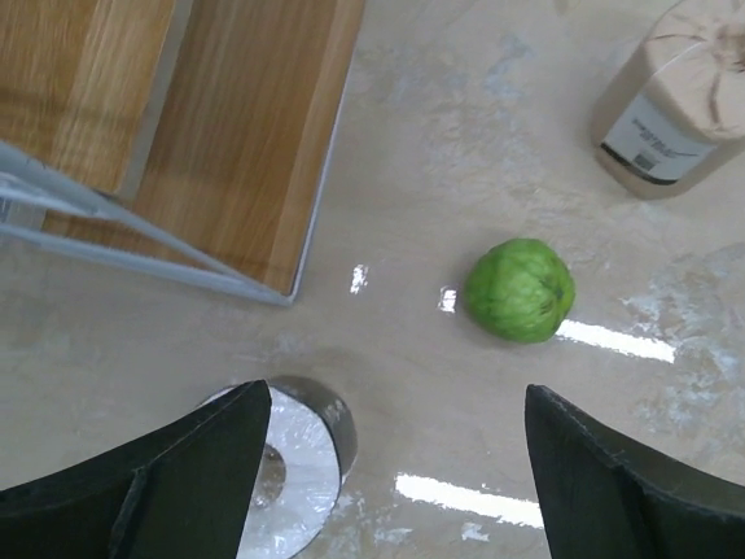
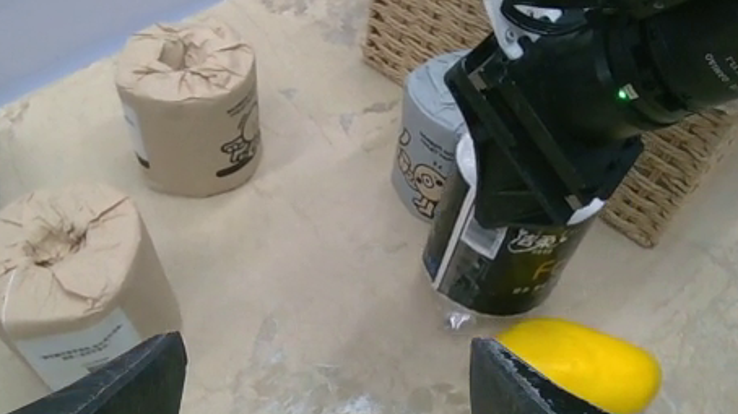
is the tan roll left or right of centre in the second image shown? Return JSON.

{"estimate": "left"}

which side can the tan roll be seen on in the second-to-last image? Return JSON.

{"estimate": "right"}

